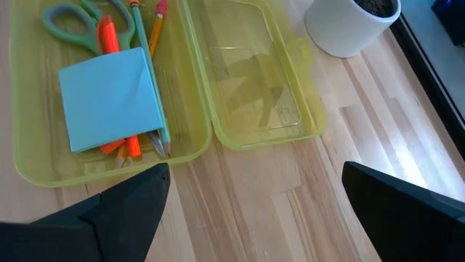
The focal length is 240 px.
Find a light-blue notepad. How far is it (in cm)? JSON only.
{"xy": [110, 104], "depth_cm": 19.3}
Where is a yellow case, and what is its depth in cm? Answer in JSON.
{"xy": [233, 58], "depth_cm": 28.3}
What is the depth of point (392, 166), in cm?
30.5
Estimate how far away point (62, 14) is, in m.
0.234
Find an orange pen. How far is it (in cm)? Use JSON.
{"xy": [105, 28], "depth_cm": 22.1}
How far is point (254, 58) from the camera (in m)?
0.293
